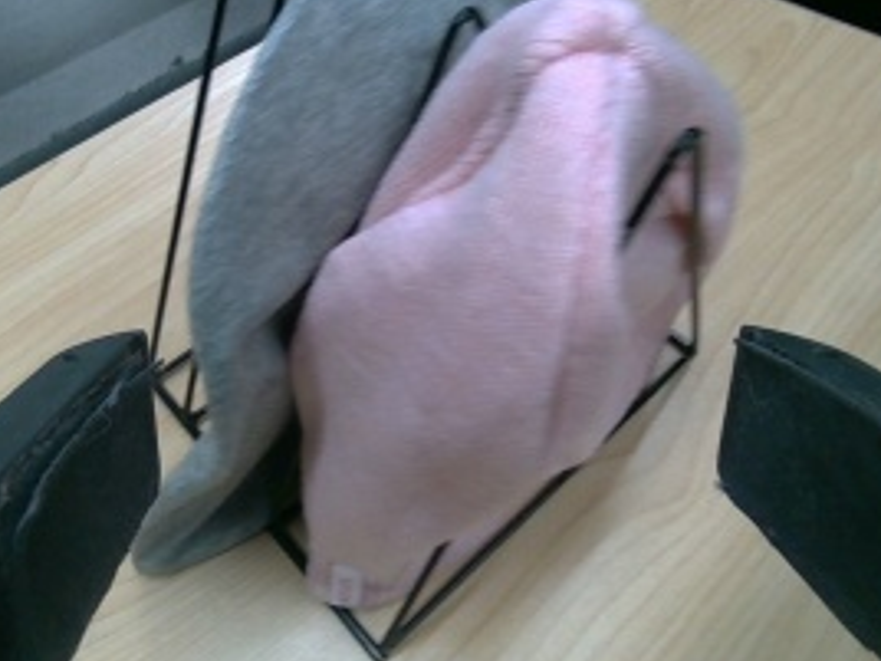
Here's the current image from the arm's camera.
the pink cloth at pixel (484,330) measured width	7.3 cm
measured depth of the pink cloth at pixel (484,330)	14.2 cm
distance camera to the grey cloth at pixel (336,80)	16.7 cm
